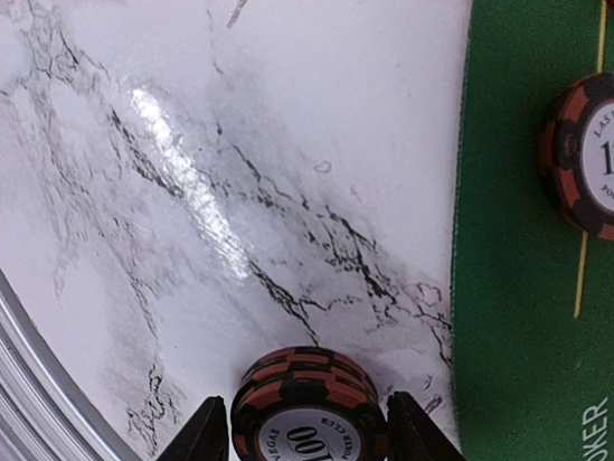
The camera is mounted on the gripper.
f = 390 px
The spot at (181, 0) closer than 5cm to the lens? no
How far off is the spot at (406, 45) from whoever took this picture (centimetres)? 7.9cm
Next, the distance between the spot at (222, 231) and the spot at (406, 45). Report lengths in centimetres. 6.2cm
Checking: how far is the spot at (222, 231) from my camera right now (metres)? 0.093m
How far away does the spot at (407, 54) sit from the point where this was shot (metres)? 0.080m
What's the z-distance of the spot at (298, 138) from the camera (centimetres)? 8.6cm
